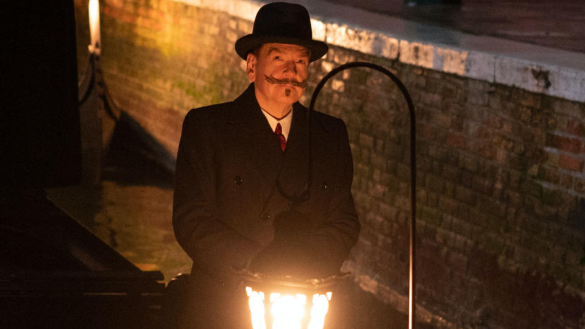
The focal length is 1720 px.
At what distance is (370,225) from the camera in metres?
14.9

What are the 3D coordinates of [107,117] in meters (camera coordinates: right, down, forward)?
(-2.35, -0.60, 21.87)

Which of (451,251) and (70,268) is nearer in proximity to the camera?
(70,268)

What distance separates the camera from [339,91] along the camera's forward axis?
1534 cm

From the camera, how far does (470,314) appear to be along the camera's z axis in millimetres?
12758

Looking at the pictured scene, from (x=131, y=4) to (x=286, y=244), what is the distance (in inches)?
736

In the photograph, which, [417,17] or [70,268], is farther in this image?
[417,17]

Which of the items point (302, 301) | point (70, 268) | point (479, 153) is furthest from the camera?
point (479, 153)

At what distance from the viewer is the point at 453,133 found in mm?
12992

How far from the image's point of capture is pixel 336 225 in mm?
5480

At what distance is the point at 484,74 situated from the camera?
12.2m

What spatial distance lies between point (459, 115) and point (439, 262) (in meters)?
1.30

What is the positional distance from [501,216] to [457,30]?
386 centimetres

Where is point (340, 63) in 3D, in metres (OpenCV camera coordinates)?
(0.42, -0.88, 15.00)

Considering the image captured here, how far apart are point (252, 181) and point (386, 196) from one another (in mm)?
9030

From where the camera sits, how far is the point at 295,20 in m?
5.26

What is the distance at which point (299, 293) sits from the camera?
4.55m

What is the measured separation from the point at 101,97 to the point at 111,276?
508 inches

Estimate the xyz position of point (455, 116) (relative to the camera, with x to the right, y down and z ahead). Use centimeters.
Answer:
(122, -36, 1291)

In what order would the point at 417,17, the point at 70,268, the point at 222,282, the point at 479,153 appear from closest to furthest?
1. the point at 222,282
2. the point at 70,268
3. the point at 479,153
4. the point at 417,17

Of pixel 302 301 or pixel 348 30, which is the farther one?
pixel 348 30

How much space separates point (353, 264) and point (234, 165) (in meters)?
9.87

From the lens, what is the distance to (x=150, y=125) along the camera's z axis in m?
23.3
